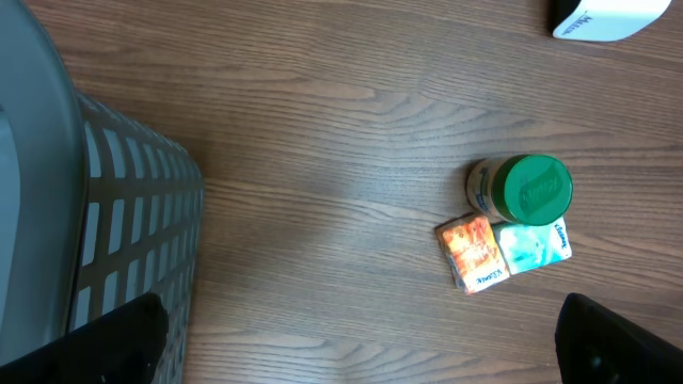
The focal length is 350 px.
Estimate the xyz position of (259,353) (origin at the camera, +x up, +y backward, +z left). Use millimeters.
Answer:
(-181, -389, 93)

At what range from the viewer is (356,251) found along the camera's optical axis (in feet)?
1.275

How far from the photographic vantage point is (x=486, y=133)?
389mm

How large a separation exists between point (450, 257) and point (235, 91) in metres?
0.293

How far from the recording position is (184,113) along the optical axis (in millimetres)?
369

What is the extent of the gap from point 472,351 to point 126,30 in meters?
0.523

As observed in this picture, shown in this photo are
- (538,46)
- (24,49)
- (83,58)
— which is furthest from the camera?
(538,46)

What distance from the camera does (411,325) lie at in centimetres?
39.7

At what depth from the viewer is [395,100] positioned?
38.1cm

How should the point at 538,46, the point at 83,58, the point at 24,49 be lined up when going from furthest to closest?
the point at 538,46, the point at 83,58, the point at 24,49

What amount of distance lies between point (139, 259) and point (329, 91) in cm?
25.4

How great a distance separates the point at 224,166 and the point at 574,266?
1.371ft

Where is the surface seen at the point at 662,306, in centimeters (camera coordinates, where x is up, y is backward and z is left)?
(-13.7, -41.4, -38.5)

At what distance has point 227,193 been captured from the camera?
0.377m

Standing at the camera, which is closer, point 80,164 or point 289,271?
point 80,164

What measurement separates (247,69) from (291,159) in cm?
10.7

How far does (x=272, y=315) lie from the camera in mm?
387

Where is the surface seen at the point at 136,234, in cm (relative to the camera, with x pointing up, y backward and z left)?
(-2.2, -18.8, 11.3)

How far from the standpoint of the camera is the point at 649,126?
40.0 cm

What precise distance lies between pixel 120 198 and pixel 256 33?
0.880 feet

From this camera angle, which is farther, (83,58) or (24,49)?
(83,58)

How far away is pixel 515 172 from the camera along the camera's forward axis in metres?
0.307

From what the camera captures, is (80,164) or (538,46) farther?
(538,46)
